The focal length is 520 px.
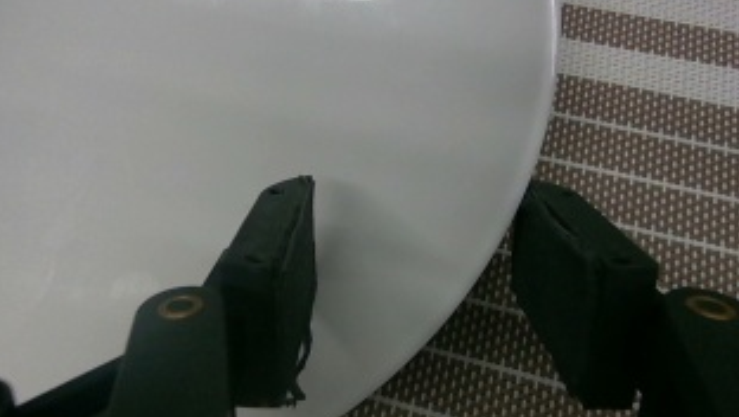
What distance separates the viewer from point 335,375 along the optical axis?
0.273ft

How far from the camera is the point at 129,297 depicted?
101mm

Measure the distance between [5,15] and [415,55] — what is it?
11.6 cm

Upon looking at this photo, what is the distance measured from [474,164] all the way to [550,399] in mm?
55

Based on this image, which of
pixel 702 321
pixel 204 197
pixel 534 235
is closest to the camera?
pixel 702 321

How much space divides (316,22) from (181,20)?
3.7 centimetres

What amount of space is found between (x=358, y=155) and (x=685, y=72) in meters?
0.09

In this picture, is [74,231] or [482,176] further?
[74,231]

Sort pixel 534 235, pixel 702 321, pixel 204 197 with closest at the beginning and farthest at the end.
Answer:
pixel 702 321, pixel 534 235, pixel 204 197

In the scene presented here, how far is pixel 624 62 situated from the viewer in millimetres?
133

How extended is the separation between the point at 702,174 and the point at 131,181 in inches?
5.25

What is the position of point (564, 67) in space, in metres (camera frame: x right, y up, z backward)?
(0.052, 0.037, -0.134)

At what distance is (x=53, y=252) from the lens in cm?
11.0

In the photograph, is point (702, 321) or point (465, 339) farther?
point (465, 339)

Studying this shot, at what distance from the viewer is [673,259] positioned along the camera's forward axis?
11.7 cm

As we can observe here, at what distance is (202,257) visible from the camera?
0.333 feet

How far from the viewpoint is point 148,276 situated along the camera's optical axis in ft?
0.34

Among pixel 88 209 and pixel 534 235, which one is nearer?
pixel 534 235

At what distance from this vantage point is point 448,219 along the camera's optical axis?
0.09m

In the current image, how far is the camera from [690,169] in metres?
0.12

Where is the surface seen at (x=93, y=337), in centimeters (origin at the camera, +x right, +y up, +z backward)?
(-5.2, -2.4, -9.9)

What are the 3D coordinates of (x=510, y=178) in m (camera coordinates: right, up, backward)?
(0.025, 0.005, -0.090)
